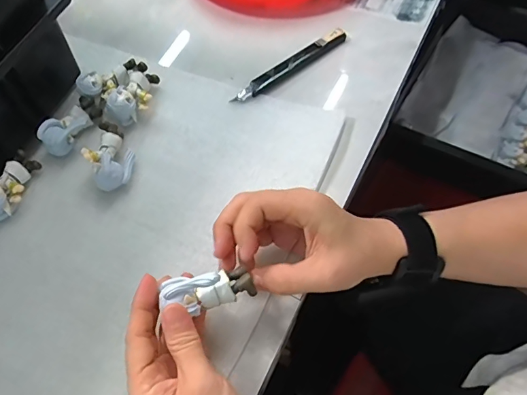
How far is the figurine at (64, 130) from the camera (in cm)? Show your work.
Edges: (44, 147), (98, 106)
Real span ≈ 6.5 cm
Span in the image = √((98 - 44)² + (147 - 106)²) = 68 px
Focal length ≈ 420 px
Depth = focal length · real span / span in the image = 420 · 6.5 / 68 = 40.1 cm
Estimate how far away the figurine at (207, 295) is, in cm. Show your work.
Edges: (158, 302), (254, 286)
Real span ≈ 6.4 cm
Span in the image = √((254 - 158)² + (302 - 286)²) = 97 px
Depth = focal length · real span / span in the image = 420 · 6.4 / 97 = 27.7 cm
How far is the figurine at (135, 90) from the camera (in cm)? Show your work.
Edges: (156, 74), (111, 123)
Real span ≈ 6.4 cm
Span in the image = √((156 - 111)² + (123 - 74)²) = 67 px
Depth = focal length · real span / span in the image = 420 · 6.4 / 67 = 40.1 cm
